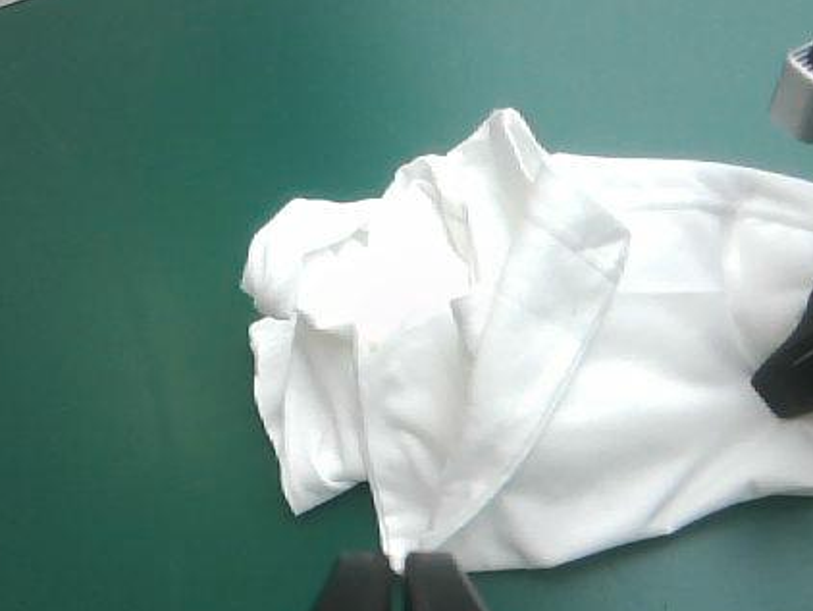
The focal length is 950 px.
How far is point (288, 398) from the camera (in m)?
0.458
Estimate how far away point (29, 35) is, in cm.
63.3
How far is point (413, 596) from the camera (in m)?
0.103
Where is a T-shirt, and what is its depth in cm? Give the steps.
Location: (553, 417)
Edge pixels: (500, 110), (596, 551)
Apparent size = sqrt((596 - 500)^2 + (551 - 110)^2) = 451 px
True size: about 21.0 cm
Distance = focal length * true size / apparent size = 950 * 21.0 / 451 = 44.2 cm
